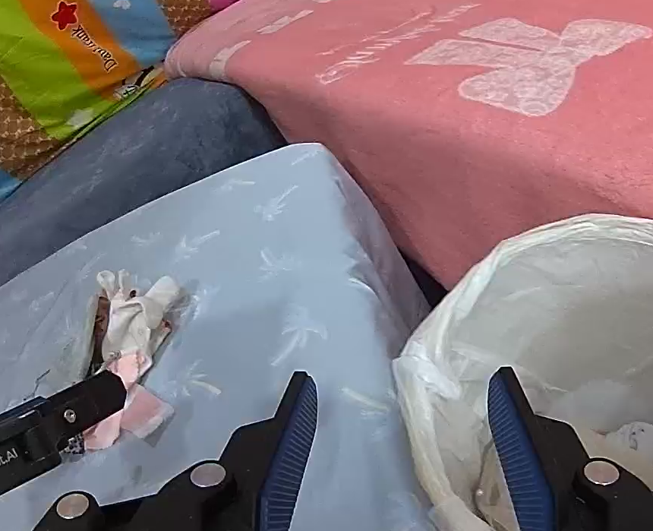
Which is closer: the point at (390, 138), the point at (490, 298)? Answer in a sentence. The point at (490, 298) sits closer.
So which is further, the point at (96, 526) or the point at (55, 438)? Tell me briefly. the point at (55, 438)
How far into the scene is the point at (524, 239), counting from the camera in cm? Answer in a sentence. It's about 29.9 cm away.
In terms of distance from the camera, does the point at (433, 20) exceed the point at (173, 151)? no
